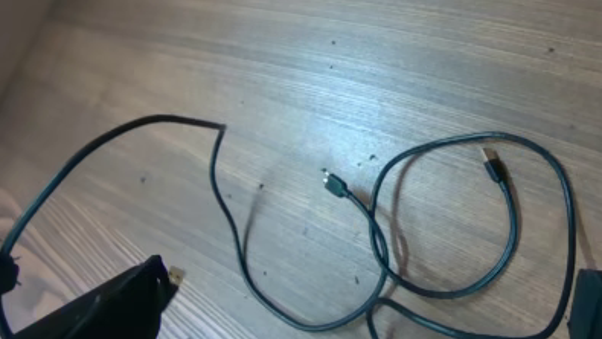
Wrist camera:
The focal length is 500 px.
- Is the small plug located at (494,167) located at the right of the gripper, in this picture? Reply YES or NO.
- YES.
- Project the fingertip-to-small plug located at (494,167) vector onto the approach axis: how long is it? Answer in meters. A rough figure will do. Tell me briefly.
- I'd say 0.30 m.
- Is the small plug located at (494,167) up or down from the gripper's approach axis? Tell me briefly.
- It's down in the gripper's frame.
